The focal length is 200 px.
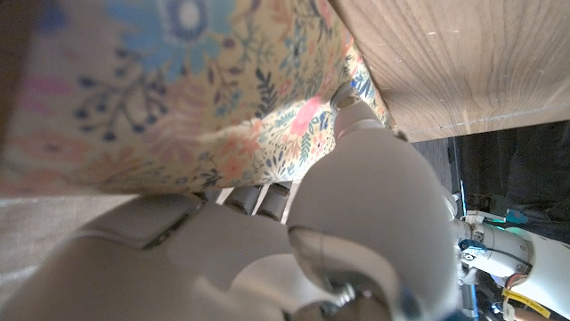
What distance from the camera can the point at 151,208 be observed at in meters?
0.064

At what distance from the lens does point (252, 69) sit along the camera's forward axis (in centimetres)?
6.6

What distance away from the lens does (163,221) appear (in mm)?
62

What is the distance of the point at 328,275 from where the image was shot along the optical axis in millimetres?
53

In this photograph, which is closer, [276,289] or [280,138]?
[276,289]

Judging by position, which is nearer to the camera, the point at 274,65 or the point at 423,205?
the point at 423,205

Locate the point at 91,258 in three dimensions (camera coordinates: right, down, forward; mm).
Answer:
(-50, 21, 50)

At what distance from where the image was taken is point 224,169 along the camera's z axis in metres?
0.084

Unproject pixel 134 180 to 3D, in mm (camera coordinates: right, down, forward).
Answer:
(-49, 4, 63)

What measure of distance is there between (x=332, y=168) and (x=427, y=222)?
2.7cm

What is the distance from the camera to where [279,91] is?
7.9 centimetres

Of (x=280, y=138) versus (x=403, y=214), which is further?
(x=280, y=138)

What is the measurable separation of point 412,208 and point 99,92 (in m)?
0.079

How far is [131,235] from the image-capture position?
56 mm

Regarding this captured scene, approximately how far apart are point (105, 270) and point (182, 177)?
1.22 inches

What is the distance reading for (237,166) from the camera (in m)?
0.088

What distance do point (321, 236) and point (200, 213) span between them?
1.64 inches

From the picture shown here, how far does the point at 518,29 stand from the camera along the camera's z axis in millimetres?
97

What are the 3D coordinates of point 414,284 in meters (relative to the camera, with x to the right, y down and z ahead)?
(0.029, 0.025, 0.046)

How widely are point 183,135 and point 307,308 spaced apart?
6.1 centimetres
